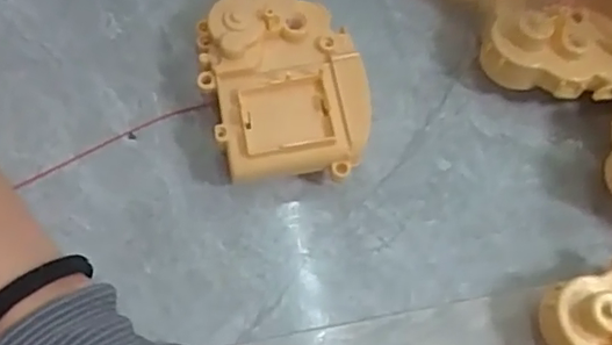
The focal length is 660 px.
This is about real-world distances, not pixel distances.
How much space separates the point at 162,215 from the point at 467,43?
0.177 meters

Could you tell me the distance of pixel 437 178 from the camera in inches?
12.69

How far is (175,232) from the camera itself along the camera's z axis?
0.997 feet

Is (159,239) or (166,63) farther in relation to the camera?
(166,63)

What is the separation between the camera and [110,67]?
33.6 centimetres

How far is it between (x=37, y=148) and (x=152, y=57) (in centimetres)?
7.4

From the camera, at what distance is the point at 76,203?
30.8 centimetres

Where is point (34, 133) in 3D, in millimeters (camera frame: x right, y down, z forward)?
(-136, -20, 319)

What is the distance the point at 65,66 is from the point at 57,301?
13.8 centimetres

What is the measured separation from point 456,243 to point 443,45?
0.105 m

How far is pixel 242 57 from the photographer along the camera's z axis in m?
0.302

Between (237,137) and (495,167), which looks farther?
(495,167)

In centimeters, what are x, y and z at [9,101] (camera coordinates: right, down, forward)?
(-15.2, -3.6, 32.5)

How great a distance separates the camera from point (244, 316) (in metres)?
0.293

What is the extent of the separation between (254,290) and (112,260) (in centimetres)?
6.8

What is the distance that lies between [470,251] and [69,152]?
0.199 m

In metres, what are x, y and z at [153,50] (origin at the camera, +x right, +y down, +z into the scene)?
(-0.080, -0.064, 0.338)

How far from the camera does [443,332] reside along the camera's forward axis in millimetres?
297

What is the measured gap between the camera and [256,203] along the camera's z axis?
313mm

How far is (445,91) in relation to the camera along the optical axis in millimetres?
341
